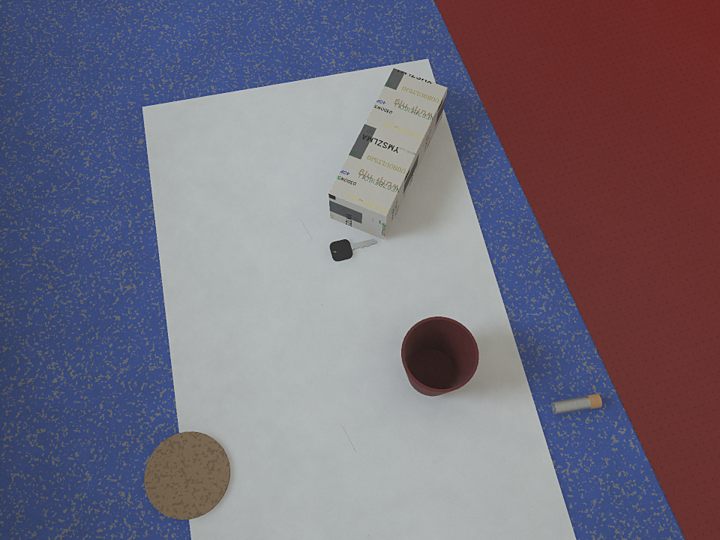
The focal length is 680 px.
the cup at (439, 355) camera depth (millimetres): 730
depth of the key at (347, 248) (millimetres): 776
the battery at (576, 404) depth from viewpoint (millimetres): 704
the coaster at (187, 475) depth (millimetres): 682
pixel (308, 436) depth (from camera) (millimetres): 701
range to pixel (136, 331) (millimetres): 743
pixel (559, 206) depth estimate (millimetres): 1607
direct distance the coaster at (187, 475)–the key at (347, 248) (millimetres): 297
